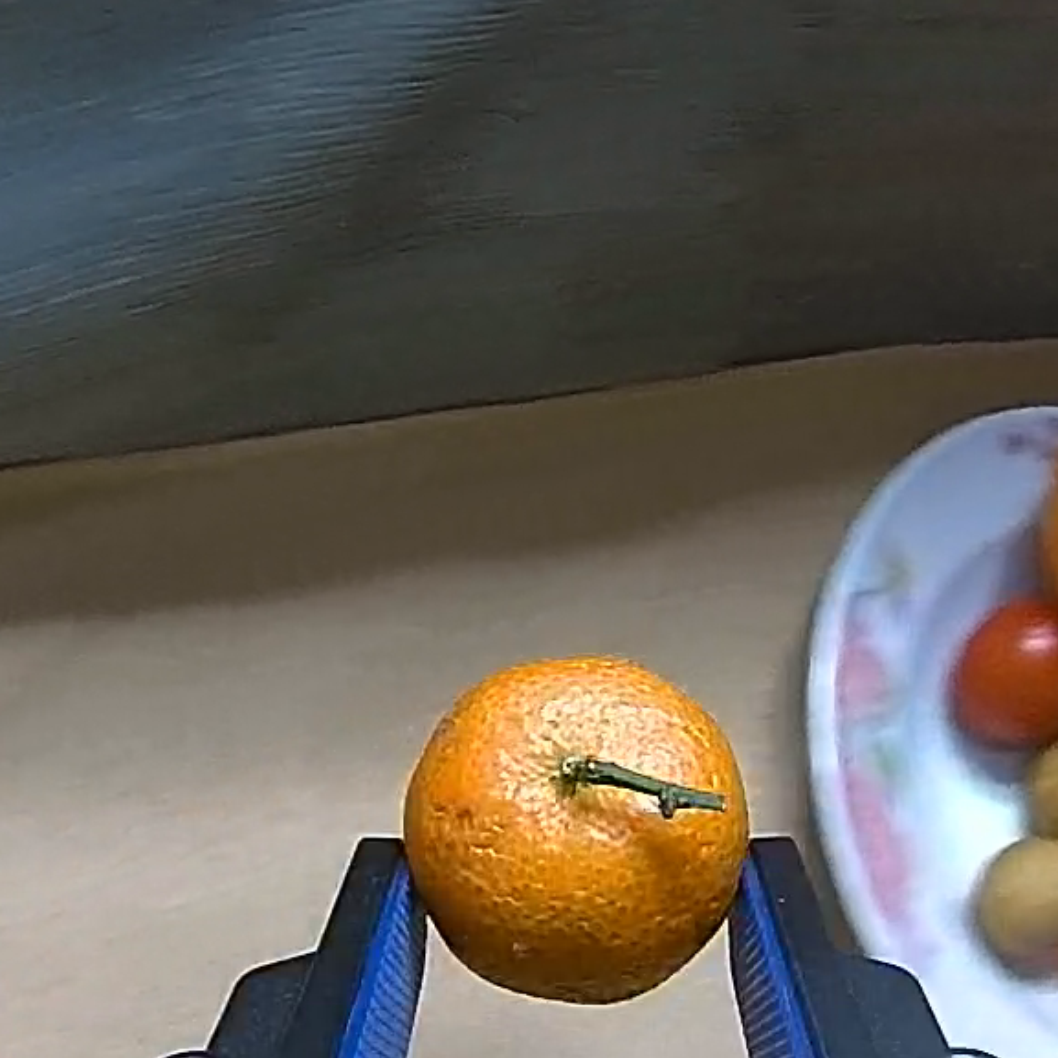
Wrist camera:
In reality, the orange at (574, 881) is 3.4 centimetres wide.
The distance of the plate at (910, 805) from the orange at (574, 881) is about 13.3 centimetres.
